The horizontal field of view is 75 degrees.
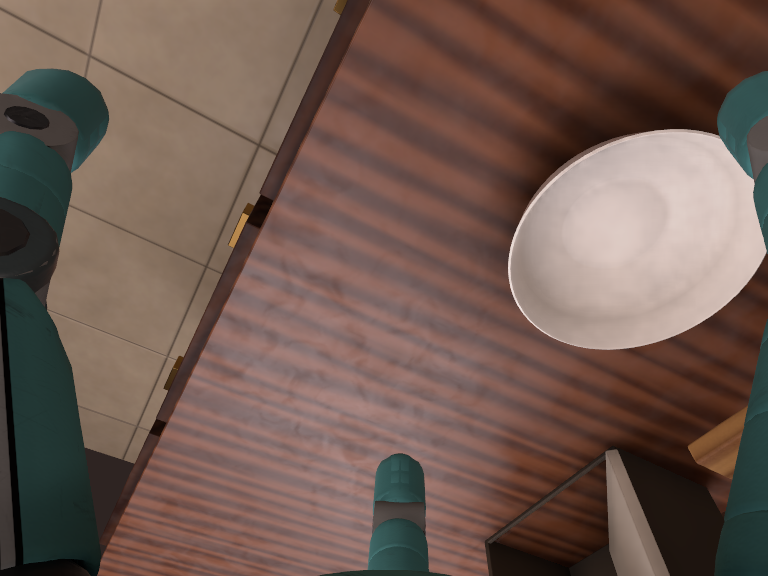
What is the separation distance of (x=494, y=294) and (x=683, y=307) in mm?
148

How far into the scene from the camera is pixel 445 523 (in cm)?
65.9

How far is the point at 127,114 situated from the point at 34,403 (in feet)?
4.51

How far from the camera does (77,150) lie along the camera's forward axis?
122 millimetres

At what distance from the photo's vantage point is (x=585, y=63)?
13.21 inches

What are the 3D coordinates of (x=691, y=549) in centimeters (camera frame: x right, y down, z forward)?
(30.0, 25.5, 49.1)

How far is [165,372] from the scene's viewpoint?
5.715 ft

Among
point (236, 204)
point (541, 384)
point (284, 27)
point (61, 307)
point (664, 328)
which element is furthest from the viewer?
point (61, 307)

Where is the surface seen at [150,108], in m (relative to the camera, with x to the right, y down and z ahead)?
(-0.568, -0.436, 1.223)

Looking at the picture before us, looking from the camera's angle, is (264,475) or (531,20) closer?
(531,20)

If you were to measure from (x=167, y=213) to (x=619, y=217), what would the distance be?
1.27 meters

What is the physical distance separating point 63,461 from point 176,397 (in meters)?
0.75

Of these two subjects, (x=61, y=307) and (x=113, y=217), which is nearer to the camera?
(x=113, y=217)

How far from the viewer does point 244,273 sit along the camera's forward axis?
44.1cm

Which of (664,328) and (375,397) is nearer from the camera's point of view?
(664,328)

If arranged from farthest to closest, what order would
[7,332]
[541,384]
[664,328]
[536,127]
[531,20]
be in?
[541,384], [664,328], [536,127], [531,20], [7,332]

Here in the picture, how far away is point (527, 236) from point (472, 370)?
0.17 meters

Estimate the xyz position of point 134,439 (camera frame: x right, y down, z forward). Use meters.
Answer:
(-0.971, 0.590, 1.959)

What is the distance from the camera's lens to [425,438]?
562 mm

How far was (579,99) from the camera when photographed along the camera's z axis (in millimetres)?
349

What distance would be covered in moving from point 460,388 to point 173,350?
140.8 centimetres

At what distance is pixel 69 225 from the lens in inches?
55.81

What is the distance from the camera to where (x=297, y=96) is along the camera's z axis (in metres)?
1.20
